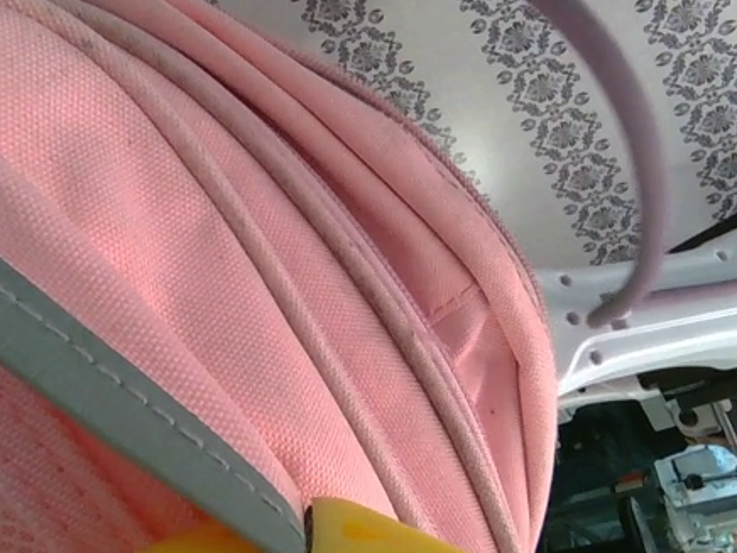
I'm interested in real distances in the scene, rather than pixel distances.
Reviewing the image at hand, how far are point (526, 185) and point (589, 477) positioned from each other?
3.161m

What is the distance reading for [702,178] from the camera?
0.745 meters

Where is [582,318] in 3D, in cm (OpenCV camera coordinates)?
(8.7, 1.7, 28.3)

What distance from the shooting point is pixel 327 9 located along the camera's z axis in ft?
2.127

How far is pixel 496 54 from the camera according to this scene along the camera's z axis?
26.27 inches

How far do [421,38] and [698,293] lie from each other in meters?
0.437

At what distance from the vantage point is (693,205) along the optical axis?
76.5 centimetres

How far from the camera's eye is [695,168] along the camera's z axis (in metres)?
0.738

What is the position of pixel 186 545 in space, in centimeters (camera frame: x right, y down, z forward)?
(-2.1, 3.1, 7.3)

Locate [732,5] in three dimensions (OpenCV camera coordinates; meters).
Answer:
(0.327, -0.244, 0.636)

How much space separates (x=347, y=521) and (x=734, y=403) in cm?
36.2

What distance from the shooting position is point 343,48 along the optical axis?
2.201ft

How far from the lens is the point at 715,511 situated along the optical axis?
333.5 cm

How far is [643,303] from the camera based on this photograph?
0.974ft

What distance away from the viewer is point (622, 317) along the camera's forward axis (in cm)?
28.9
